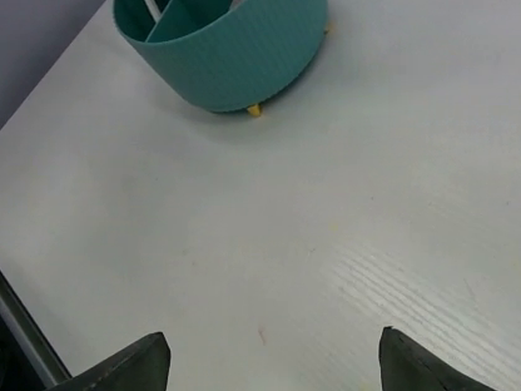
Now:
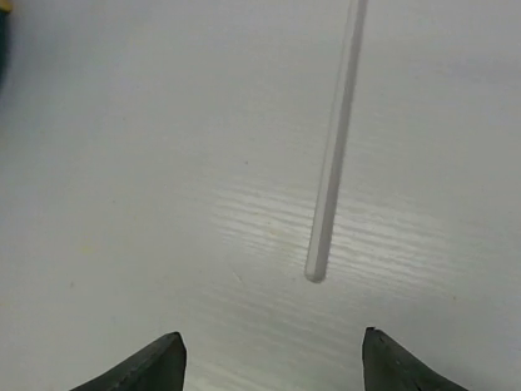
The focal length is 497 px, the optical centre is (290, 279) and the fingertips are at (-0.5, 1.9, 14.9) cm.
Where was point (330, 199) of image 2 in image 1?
out of view
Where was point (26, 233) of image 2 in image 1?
[281, 199]
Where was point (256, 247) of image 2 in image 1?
[494, 272]
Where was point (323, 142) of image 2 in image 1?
out of view
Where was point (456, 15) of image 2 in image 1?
out of view
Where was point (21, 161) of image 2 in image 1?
[298, 143]
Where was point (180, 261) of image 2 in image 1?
[419, 262]
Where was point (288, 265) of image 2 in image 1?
out of view
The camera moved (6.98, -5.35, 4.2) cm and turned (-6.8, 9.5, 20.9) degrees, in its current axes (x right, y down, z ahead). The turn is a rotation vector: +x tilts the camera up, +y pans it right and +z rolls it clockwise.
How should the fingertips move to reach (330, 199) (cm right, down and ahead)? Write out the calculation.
Match in image 1: out of view, so can't triangulate
Depth ≈ 23.0 cm
Right of the camera = (x - centre x) × depth / focal length = (330 - 290) × 23.0 / 497 = 1.9 cm
Down from the camera = (y - centre y) × depth / focal length = (199 - 279) × 23.0 / 497 = -3.7 cm
Offset = (right, down, depth) - fingertips = (1.9, -3.7, 23.0) - (-0.5, 1.9, 14.9) = (2.4, -5.6, 8.1) cm
Would the fingertips close on that exact spot? no
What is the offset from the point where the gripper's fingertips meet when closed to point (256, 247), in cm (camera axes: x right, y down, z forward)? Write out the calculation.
Match in image 1: (494, 272)
Lens distortion: small
Corrected for the turn = (494, 272) rotated by (6.8, -9.5, -20.9) degrees = (382, 160)
Shift in x = 382 - 256 = 126 px
Pixels from centre = 382 - 290 = 92 px
Depth = (focal length × move right - pixels from centre × move ahead) / shift = (497 × 6.98 - 92 × 4.2) / 126 = (3469.06 - 386.4) / 126 = 3082.66 / 126 = 24.5 cm
Right of the camera = (x - centre x) × depth / focal length = (256 - 290) × 24.5 / 497 = -1.7 cm
Down from the camera = (y - centre y) × depth / focal length = (247 - 279) × 24.5 / 497 = -1.6 cm
Offset = (right, down, depth) - fingertips = (-1.7, -1.6, 24.5) - (-0.5, 1.9, 14.9) = (-1.2, -3.5, 9.6) cm
Would the fingertips close on that exact spot? no
